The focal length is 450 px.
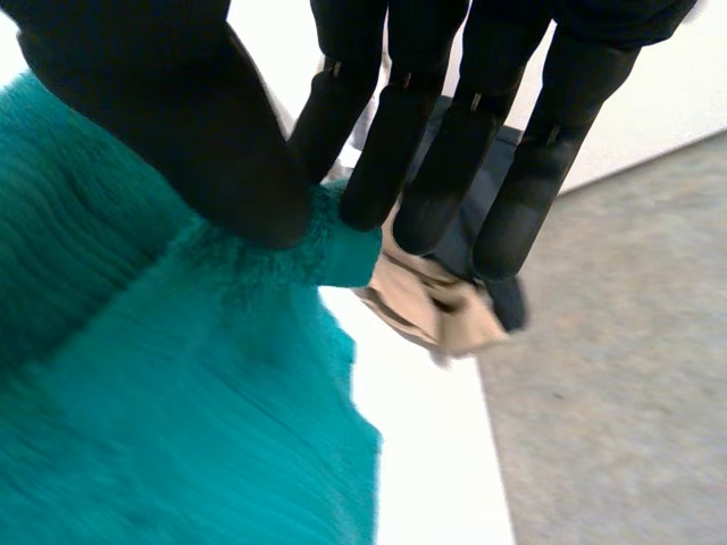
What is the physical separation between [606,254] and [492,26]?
0.68 m

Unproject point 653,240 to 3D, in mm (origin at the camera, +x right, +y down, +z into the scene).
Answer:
(442, -43, 667)

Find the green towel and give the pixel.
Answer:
[335,245]

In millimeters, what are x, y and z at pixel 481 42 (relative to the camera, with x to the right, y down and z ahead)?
(31, -58, 114)

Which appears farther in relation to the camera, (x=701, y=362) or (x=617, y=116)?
(x=617, y=116)

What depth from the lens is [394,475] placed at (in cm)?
29.9

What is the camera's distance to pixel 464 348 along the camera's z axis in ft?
1.38

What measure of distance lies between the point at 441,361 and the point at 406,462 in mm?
190

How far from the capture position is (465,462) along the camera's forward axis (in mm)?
460

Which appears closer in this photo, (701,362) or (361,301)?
(361,301)

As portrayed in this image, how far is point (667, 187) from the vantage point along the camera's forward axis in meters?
0.71

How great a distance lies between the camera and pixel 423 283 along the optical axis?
44.8 cm

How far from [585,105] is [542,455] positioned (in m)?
0.56

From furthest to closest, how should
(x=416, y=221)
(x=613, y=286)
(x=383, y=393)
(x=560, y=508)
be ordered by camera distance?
(x=613, y=286)
(x=560, y=508)
(x=383, y=393)
(x=416, y=221)

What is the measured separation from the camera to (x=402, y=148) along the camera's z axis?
0.13 meters

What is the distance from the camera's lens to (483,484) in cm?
49.2

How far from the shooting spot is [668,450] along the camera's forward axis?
0.51 m

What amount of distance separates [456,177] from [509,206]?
1.7 cm
